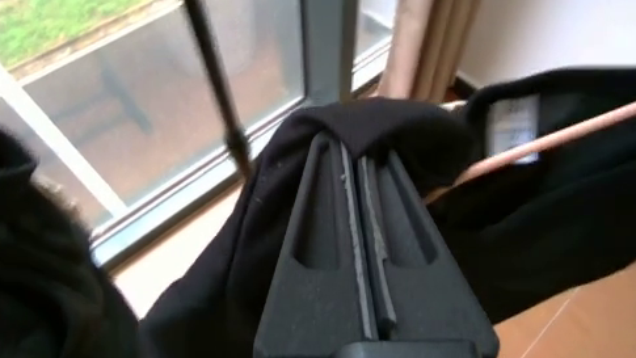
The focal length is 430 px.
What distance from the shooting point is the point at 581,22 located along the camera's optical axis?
3.174 ft

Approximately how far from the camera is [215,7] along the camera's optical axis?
0.829 meters

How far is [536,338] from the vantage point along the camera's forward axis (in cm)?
113.3

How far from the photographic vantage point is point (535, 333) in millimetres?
1137

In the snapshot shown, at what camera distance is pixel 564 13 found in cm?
98.6

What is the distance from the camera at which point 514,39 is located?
113.1 cm

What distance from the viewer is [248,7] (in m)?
0.884

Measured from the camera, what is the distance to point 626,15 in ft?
2.920

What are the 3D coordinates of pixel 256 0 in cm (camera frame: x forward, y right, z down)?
(88.3, -13.1, -37.8)

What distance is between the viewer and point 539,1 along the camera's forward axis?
1015 mm
